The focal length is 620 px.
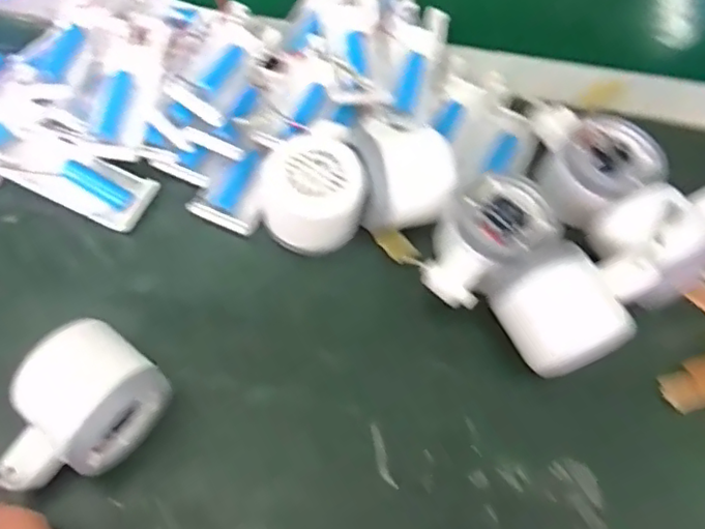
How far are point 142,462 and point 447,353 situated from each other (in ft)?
0.596

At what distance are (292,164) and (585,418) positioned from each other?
0.219 meters

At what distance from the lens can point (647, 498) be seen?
0.364 metres

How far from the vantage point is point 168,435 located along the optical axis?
13.17 inches

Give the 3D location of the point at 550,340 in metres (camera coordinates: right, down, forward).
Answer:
(0.106, 0.040, 0.362)

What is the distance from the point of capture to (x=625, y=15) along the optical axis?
131.9 cm

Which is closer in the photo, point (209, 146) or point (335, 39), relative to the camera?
point (209, 146)

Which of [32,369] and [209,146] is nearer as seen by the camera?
[32,369]

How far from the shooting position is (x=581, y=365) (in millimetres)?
377

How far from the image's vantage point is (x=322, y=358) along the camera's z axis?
1.204ft

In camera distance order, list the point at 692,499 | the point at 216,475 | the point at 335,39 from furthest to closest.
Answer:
1. the point at 335,39
2. the point at 692,499
3. the point at 216,475

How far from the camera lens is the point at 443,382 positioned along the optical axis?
37.3 cm

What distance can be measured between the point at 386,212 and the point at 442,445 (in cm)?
13.5

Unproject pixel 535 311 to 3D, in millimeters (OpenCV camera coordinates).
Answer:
(98, 24, 360)

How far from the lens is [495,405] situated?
0.369 metres

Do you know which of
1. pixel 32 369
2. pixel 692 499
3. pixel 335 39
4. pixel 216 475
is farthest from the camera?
pixel 335 39

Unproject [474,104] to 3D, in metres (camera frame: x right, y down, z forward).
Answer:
(0.089, -0.121, 0.470)

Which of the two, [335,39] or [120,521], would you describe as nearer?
[120,521]

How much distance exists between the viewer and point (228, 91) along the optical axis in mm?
397

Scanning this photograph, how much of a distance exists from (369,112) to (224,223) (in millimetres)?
126

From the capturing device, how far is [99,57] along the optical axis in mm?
396

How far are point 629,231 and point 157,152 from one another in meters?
0.292

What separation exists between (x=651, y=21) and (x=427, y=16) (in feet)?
3.519
